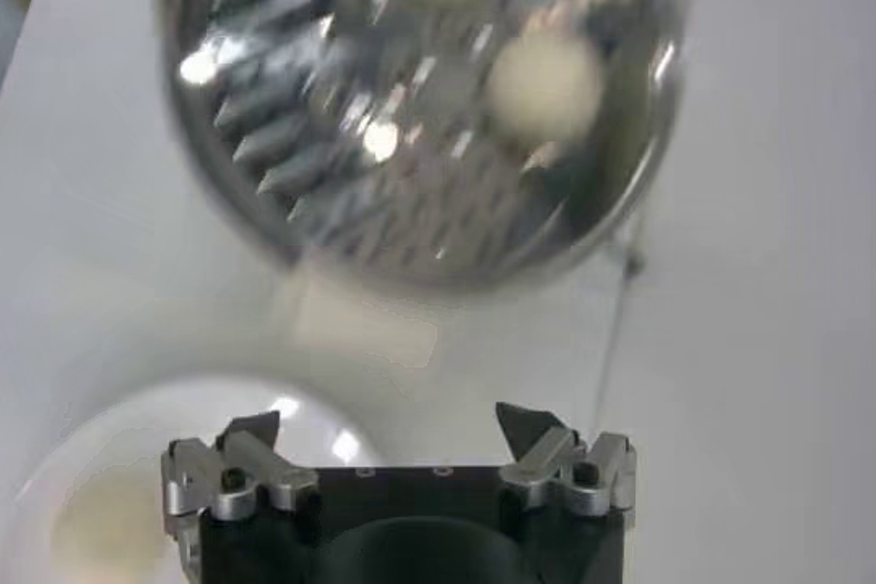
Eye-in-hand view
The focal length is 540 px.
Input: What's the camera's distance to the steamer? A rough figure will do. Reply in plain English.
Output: I'd say 13 inches.
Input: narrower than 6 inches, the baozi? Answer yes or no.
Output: yes
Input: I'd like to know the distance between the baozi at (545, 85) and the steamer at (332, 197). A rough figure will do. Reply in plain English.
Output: The distance is about 6 inches.
